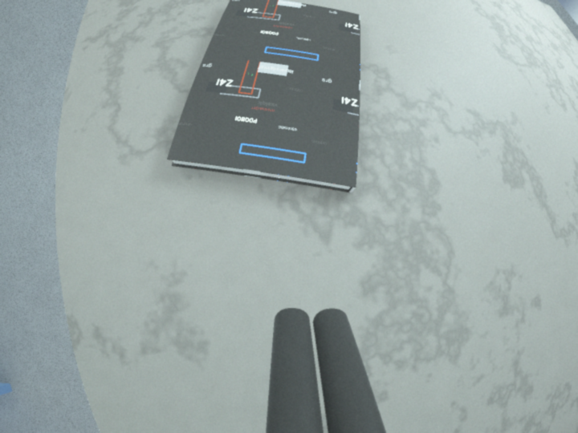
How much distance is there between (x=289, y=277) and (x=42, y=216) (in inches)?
48.37

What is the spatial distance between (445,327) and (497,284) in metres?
0.062

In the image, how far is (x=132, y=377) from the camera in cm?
15.7

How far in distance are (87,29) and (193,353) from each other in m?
0.340

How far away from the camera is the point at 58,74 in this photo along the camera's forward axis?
42.06 inches

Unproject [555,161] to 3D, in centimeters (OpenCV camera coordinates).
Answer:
(30.1, -6.2, 23.2)

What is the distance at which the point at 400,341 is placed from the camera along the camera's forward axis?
17.7cm

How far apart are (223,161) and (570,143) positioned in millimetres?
406

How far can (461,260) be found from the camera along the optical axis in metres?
0.195

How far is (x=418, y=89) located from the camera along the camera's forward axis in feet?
0.756

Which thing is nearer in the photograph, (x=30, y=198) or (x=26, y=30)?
(x=30, y=198)

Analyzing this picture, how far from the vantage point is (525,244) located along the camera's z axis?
0.203m

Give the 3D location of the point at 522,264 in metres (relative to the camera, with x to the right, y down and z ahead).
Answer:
(0.203, 0.041, 0.199)

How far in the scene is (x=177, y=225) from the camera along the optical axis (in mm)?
185

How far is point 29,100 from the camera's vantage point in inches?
40.24

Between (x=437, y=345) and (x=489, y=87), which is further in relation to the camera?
(x=489, y=87)
